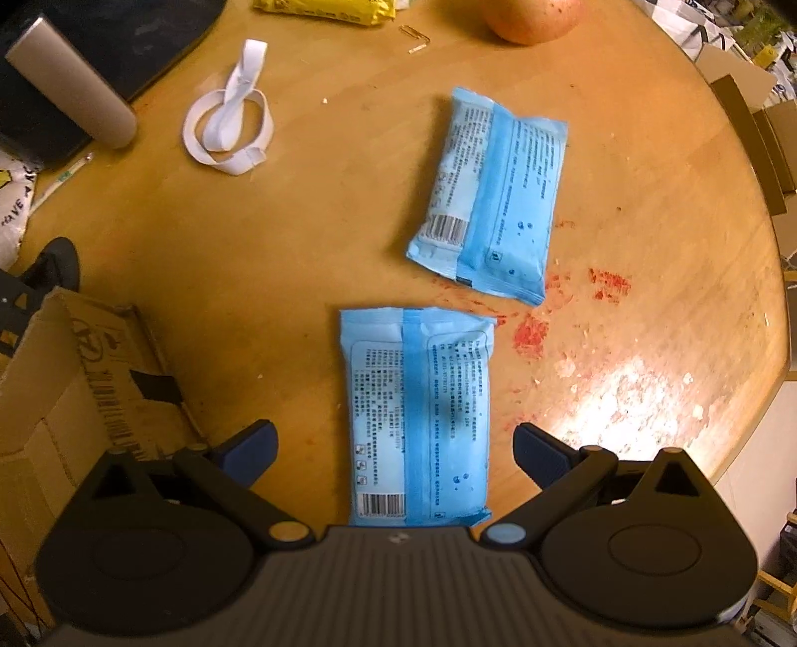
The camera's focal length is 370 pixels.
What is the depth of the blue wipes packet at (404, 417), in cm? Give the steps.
Real size ≈ 6.9 cm
Opposite edges: (350, 417), (489, 417)
Apparent size = 489 - 350 = 139 px
Depth = focal length * real size / apparent size = 370 * 6.9 / 139 = 18.4 cm
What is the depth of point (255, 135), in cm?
20.1
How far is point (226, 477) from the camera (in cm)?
7.2
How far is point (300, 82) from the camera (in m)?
0.20
